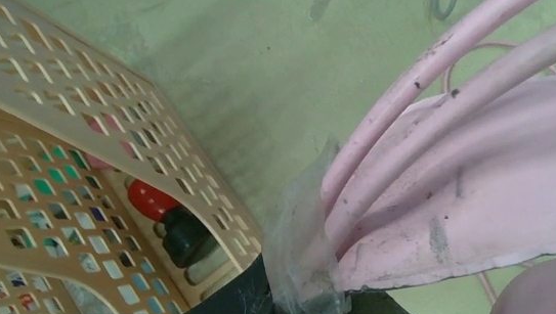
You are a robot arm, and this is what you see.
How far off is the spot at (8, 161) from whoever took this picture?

30.5 cm

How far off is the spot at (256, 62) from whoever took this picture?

38.7 cm

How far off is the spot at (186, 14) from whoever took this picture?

41.2 cm

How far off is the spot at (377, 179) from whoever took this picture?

8.2 cm

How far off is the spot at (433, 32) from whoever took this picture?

35.2 cm

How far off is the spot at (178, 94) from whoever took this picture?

40.1 cm

